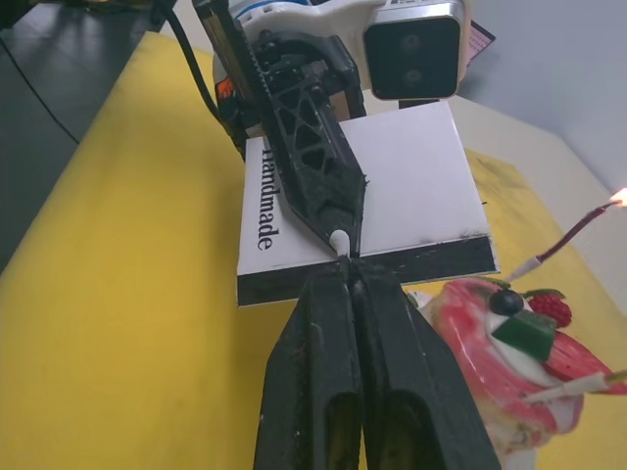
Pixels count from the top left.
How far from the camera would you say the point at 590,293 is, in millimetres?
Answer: That's 401 mm.
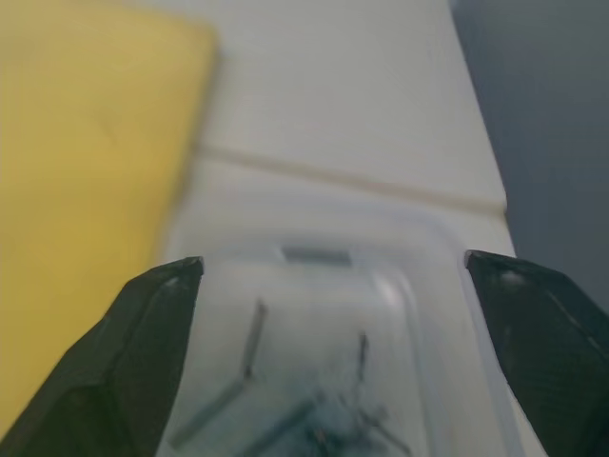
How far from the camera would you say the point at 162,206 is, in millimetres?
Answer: That's 197 mm.
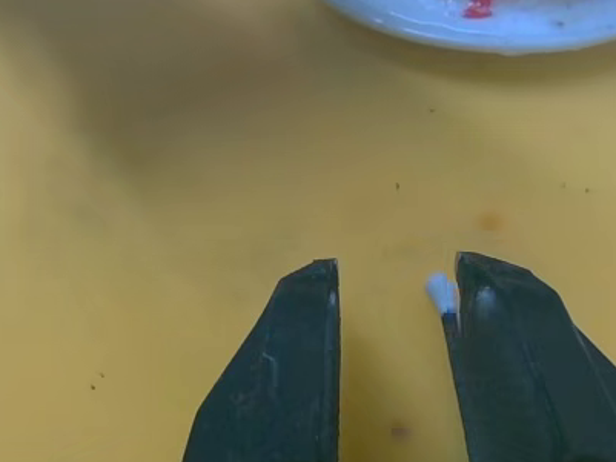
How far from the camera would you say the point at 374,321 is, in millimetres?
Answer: That's 115 mm.
